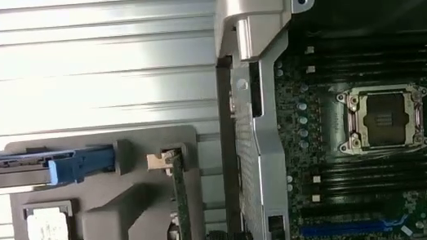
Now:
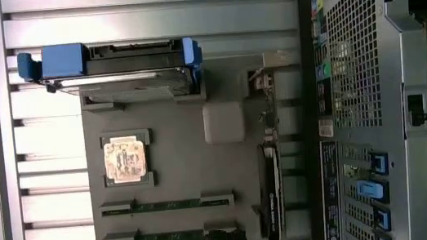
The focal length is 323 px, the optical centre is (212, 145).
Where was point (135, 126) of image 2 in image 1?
[59, 198]
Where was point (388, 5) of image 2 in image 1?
[256, 120]
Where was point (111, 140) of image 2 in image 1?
[34, 211]
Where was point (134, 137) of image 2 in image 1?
[57, 209]
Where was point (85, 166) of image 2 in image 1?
[13, 235]
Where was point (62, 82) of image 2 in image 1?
out of view
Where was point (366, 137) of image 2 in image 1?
[254, 235]
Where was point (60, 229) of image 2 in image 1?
out of view
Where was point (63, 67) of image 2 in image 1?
out of view
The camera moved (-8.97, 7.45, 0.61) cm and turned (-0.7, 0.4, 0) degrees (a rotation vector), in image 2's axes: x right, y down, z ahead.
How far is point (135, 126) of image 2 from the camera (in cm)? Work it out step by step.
Same point in image 1: (59, 198)
Lens distortion: small
Corrected for the turn = (59, 198) rotated by (0.7, -0.4, 0) degrees = (57, 194)
Shift in x = 57 - 135 = -78 px
Pixels from centre = 57 - 212 = -155 px
Depth = (focal length * move right - pixels from centre * move ahead) / shift = (323 * (-8.97) - (-155) * 0.61) / (-78) = (-2897.31 - (-94.55)) / (-78) = -2802.76 / (-78) = 35.9 cm
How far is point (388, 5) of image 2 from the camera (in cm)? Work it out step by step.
Same point in image 1: (256, 120)
Lens distortion: small
Corrected for the turn = (256, 120) rotated by (0.7, -0.4, 0) degrees = (254, 116)
Shift in x = 254 - 388 = -134 px
Pixels from centre = 254 - 212 = 42 px
Depth = (focal length * move right - pixels from centre * move ahead) / shift = (323 * (-8.97) - 42 * 0.61) / (-134) = (-2897.31 - 25.62) / (-134) = -2922.93 / (-134) = 21.8 cm
